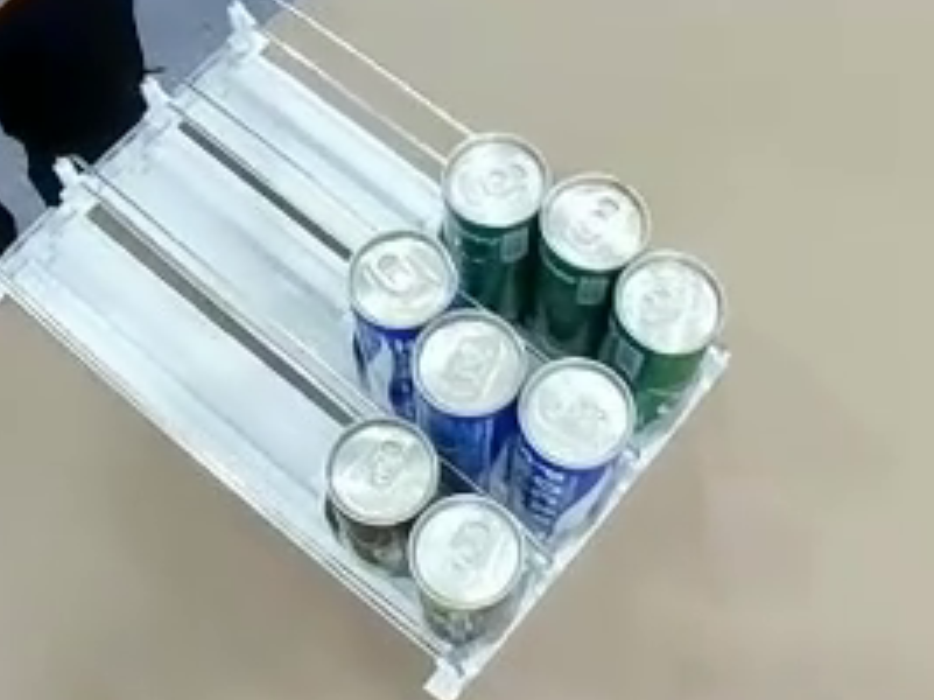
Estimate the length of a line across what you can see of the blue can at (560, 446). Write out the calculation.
Real span ≈ 4.6 cm
Opposite edges: (515, 424), (609, 471)
Span in the image = √((609 - 515)² + (471 - 424)²) = 105 px
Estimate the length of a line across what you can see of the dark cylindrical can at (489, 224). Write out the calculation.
Real span ≈ 4.2 cm
Opposite edges: (445, 217), (532, 231)
Span in the image = √((532 - 445)² + (231 - 217)²) = 88 px
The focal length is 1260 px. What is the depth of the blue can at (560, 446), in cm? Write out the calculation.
Distance from the camera = focal length × real span / span in the image = 1260 × 4.6 / 105 = 55.2 cm
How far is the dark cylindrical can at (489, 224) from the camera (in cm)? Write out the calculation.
Distance from the camera = focal length × real span / span in the image = 1260 × 4.2 / 88 = 60.1 cm
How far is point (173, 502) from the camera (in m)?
0.68
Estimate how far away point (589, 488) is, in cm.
57.6
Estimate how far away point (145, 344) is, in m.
0.71
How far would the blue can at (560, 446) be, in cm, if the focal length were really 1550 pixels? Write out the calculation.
Distance from the camera = focal length × real span / span in the image = 1550 × 4.6 / 105 = 67.9 cm
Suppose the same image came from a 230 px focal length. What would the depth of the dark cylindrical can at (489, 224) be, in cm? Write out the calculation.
Distance from the camera = focal length × real span / span in the image = 230 × 4.2 / 88 = 11.0 cm
